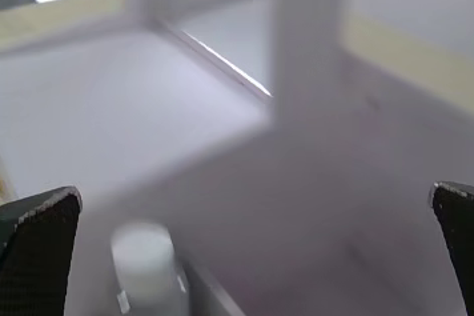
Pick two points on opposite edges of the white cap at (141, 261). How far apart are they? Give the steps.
Actual span ≈ 2.1 cm
Endpoints: (115, 266), (173, 257)
Apparent span = √((173 - 115)² + (266 - 257)²) = 59 px
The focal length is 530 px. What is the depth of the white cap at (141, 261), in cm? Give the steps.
Distance from the camera = focal length · actual span / apparent span = 530 · 2.1 / 59 = 18.9 cm
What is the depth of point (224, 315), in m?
0.213
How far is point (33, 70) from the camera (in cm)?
29.6
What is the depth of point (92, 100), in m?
0.265
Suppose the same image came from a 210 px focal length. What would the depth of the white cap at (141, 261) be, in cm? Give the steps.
Distance from the camera = focal length · actual span / apparent span = 210 · 2.1 / 59 = 7.5 cm
